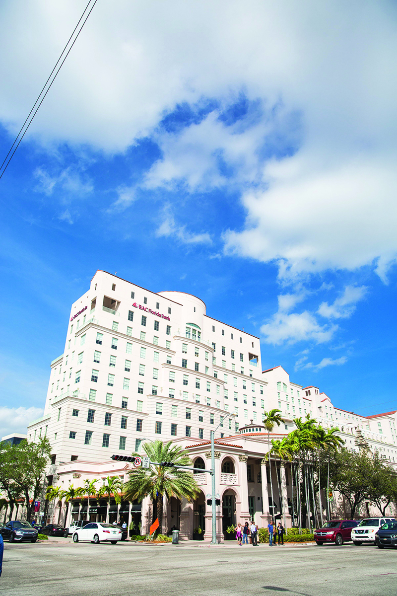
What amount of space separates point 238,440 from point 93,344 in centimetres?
2776

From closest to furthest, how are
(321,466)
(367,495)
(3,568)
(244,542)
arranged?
(3,568) → (244,542) → (321,466) → (367,495)

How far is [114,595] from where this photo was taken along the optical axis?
336 inches

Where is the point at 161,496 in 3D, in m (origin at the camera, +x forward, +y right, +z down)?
(36.19, -3.42, 18.35)

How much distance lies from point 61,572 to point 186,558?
7560 millimetres

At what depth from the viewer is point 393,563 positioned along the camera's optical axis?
15.1 m

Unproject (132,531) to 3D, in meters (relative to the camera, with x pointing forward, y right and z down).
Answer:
(41.41, -7.02, 24.73)

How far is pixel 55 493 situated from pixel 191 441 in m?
18.2

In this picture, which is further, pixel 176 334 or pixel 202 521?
pixel 176 334

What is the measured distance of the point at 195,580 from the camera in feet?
36.7

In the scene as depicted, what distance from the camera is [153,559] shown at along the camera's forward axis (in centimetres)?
1758

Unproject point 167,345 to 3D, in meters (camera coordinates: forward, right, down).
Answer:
(71.38, -5.66, 8.74)

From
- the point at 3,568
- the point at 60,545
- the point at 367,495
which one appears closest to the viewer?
the point at 3,568

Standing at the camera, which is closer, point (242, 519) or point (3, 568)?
point (3, 568)

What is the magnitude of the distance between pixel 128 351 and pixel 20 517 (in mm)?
31705

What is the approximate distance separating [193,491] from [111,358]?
100ft

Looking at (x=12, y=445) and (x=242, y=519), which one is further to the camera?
(x=12, y=445)

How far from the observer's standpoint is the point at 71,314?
73125mm

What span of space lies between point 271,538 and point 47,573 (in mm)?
25234

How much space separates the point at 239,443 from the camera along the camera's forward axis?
44656 mm

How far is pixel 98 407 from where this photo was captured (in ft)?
186

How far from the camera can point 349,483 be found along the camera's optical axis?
5791cm

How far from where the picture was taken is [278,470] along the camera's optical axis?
51.5 meters
